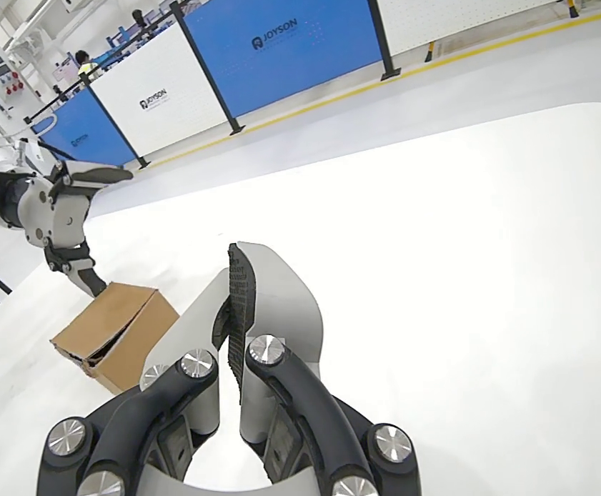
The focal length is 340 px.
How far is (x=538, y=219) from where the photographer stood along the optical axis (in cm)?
28.8

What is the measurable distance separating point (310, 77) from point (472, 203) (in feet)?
9.390

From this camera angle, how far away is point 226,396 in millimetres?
266

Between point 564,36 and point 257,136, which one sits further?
point 257,136

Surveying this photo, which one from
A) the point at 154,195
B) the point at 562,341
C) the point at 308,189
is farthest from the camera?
the point at 154,195

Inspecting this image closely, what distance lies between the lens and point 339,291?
0.310 m

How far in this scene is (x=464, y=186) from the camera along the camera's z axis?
354 millimetres

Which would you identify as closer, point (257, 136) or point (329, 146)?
point (329, 146)

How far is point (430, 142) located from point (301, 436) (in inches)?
16.95

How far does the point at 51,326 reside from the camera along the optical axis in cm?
46.8

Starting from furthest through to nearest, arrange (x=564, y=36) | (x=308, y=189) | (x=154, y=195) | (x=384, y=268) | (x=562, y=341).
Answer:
1. (x=154, y=195)
2. (x=564, y=36)
3. (x=308, y=189)
4. (x=384, y=268)
5. (x=562, y=341)

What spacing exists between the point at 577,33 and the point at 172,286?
271.6 cm

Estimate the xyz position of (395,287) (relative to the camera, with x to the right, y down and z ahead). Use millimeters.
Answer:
(73, 35, 290)

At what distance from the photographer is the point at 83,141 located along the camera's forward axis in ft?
11.423

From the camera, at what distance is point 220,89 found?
297.5 centimetres

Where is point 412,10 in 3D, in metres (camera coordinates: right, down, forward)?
(0.747, -1.597, 2.452)

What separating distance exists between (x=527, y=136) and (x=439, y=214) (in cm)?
13.5

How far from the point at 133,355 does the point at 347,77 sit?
3.125 meters

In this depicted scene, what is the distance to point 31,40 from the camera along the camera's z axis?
156.50 inches

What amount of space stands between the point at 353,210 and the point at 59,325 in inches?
17.99

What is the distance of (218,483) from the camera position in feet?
0.699

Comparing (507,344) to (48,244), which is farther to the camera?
(48,244)

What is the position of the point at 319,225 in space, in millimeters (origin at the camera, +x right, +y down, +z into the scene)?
(15, -22, 400)
